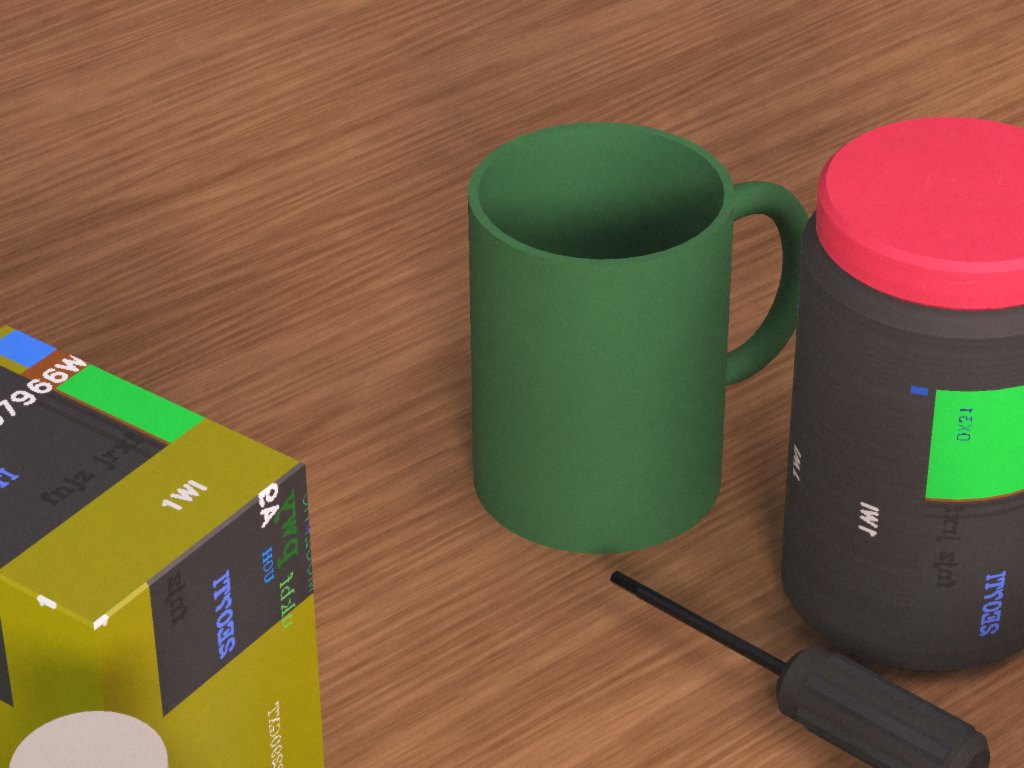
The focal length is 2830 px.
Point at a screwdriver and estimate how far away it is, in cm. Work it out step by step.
Position in the image: (847, 701)
Opposite edges: (779, 709), (813, 645)
Size in pixels = sqrt((813 - 779)**2 + (709 - 645)**2) = 72 px
Actual size ~ 2.0 cm
Depth = focal length * actual size / size in pixels = 2830 * 2.0 / 72 = 78.6 cm
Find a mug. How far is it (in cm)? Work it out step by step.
Position in the image: (610, 336)
Opposite edges: (638, 125), (638, 549)
Size in pixels = 549 - 125 = 424 px
Actual size ~ 12.7 cm
Depth = focal length * actual size / size in pixels = 2830 * 12.7 / 424 = 84.8 cm
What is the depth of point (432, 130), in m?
1.046
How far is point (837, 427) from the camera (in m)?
0.765
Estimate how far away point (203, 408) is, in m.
0.908
